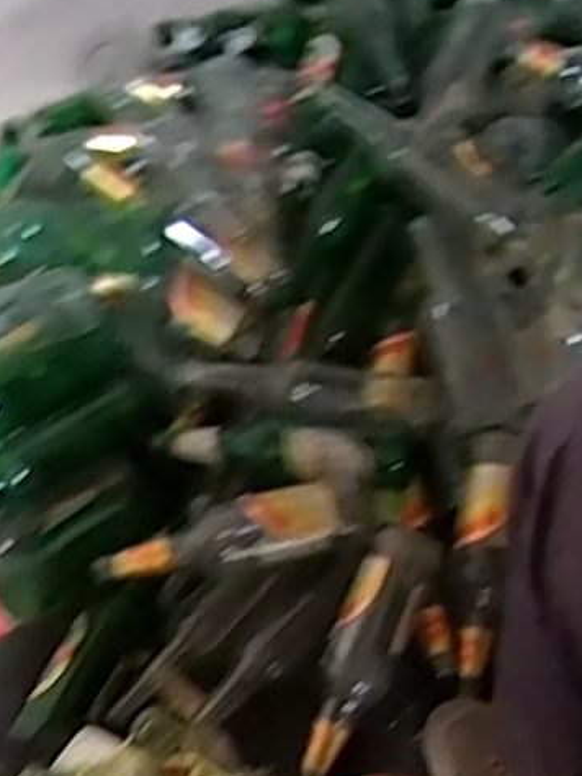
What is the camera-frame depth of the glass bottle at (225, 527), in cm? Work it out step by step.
Edges: (95, 564), (345, 513)
Actual span across the line of sight ≈ 24.2 cm
Apparent span = √((345 - 95)² + (564 - 513)²) = 255 px
Focal length ≈ 970 px
Distance = focal length · actual span / apparent span = 970 · 24.2 / 255 = 92.1 cm
